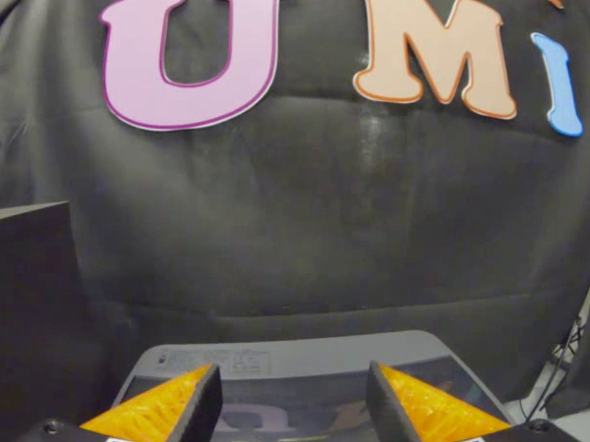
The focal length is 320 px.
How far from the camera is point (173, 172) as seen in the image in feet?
1.392

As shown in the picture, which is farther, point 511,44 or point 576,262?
point 576,262

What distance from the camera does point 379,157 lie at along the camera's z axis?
0.441 meters

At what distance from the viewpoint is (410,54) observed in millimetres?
405

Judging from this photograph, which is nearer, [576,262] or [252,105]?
[252,105]

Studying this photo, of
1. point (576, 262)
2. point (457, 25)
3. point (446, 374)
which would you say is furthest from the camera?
point (576, 262)

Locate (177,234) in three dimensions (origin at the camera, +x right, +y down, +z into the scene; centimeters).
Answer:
(-17.0, 2.0, 44.5)

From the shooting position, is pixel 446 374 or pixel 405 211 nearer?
pixel 446 374

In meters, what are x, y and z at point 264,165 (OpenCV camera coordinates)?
(-0.042, -0.087, 0.432)

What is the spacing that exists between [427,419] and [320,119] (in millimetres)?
414

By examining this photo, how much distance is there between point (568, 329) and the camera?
0.573m

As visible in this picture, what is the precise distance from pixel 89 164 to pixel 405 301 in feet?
1.839

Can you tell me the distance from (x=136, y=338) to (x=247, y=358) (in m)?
0.265

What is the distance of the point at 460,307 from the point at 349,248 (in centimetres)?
26.2

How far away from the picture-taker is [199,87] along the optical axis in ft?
1.298

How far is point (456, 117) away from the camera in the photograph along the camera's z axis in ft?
1.421

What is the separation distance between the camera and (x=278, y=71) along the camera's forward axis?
40.0cm

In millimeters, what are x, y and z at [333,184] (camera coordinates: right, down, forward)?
(54, -60, 446)

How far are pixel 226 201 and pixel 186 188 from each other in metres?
0.062

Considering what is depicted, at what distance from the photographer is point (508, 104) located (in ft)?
1.411

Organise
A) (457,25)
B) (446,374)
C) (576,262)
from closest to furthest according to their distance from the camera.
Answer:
(446,374) < (457,25) < (576,262)

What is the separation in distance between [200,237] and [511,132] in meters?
0.547

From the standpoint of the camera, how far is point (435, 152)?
17.52 inches
